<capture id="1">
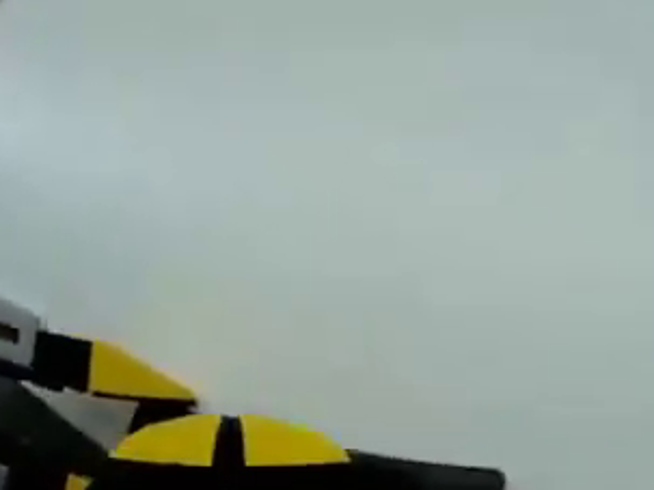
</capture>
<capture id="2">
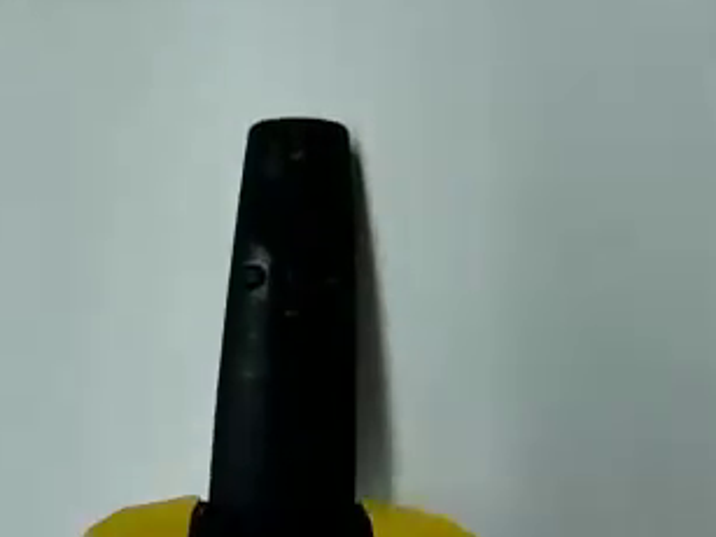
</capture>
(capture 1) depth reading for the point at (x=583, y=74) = 17.5 centimetres
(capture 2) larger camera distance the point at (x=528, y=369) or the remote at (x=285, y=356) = the point at (x=528, y=369)
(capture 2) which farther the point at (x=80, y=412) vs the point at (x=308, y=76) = the point at (x=308, y=76)
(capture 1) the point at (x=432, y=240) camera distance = 17.7 centimetres
